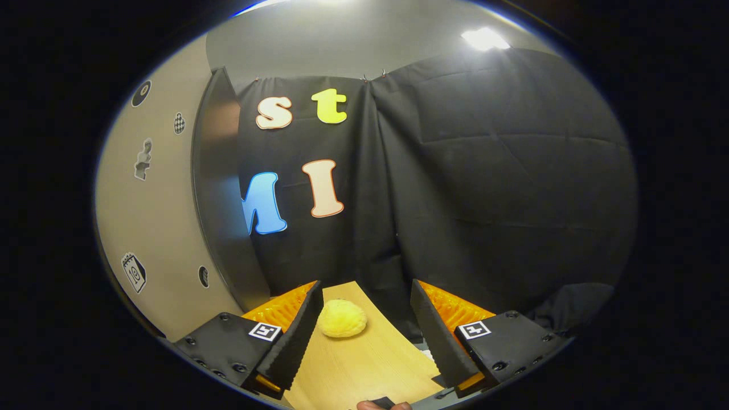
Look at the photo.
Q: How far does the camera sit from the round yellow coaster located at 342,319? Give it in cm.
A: About 47.0 centimetres.
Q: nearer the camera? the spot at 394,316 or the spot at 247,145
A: The spot at 247,145.
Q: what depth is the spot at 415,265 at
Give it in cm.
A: About 76.9 centimetres.
